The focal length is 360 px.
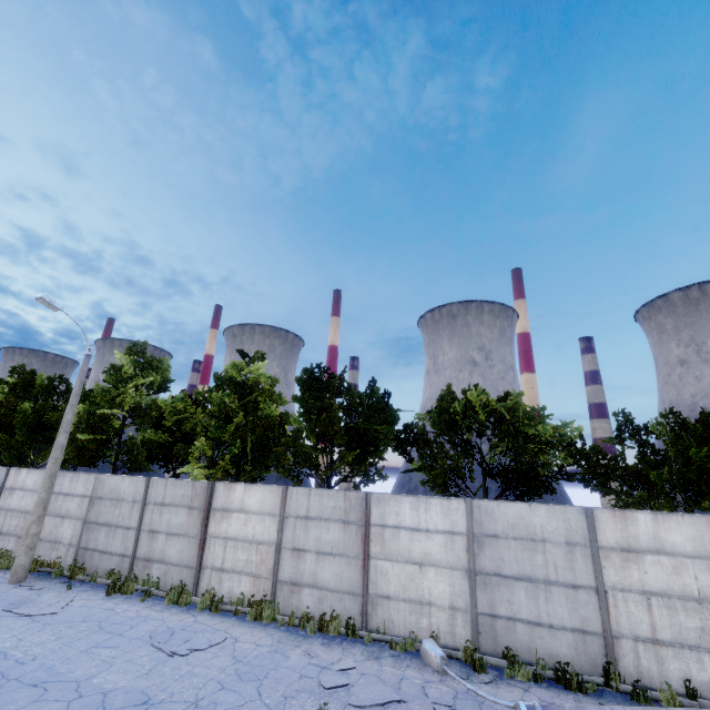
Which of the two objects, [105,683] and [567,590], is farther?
[567,590]

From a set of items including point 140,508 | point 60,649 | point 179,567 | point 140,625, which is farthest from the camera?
point 140,508

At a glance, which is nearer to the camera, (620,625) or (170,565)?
(620,625)

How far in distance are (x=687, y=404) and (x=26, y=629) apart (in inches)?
3663

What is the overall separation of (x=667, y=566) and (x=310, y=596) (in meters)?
9.49

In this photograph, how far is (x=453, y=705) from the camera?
7.05 metres

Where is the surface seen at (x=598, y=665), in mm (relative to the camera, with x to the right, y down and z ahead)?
(5734, 7301, 8359)

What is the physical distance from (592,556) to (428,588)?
4330 mm

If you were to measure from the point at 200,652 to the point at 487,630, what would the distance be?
7194 mm

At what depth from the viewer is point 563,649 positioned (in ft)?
28.4

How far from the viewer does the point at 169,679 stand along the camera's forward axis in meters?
7.37

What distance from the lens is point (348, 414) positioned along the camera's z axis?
57.4 ft

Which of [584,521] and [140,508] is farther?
[140,508]

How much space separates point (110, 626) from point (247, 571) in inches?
148

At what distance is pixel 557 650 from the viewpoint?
341 inches

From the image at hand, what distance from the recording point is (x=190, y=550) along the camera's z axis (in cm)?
1262

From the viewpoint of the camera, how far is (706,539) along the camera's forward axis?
846 centimetres

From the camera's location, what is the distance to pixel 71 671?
7.45 meters

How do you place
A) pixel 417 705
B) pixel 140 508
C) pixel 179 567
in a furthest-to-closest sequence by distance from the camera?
pixel 140 508, pixel 179 567, pixel 417 705

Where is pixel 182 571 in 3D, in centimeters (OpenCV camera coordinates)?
(-607, 763, 1249)

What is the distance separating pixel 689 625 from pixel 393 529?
7035mm

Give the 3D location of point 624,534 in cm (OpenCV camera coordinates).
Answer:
(680, 453, 898)

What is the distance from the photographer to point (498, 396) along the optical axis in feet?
56.6
